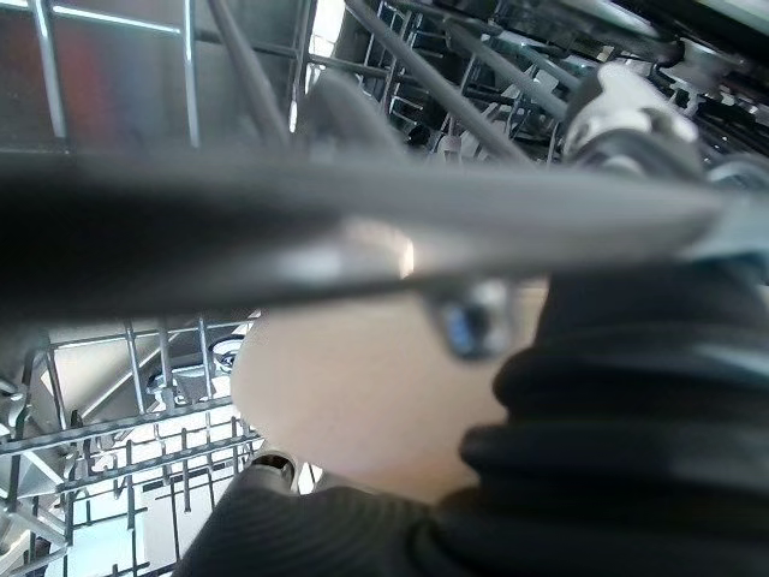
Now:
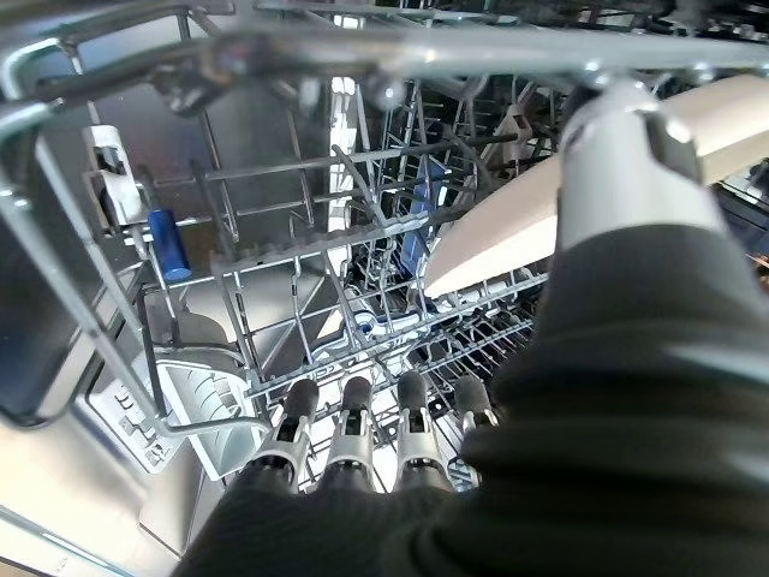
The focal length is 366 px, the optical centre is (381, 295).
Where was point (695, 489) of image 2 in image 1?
on the gripper
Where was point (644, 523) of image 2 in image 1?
on the gripper
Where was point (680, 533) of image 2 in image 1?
on the gripper
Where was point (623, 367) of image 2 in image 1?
on the gripper
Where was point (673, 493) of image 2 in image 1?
on the gripper
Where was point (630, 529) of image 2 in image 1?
on the gripper
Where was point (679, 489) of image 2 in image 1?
on the gripper
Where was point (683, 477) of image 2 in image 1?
on the gripper
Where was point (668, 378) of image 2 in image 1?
on the gripper
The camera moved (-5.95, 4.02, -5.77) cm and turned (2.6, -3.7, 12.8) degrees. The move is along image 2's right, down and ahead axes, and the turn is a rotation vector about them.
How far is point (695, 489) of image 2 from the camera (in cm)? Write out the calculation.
In image 1: it moves with the camera, so can't triangulate
Estimated depth ≈ 3.9 cm
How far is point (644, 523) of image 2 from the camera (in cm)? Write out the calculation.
In image 1: it moves with the camera, so can't triangulate
Estimated depth ≈ 3.9 cm
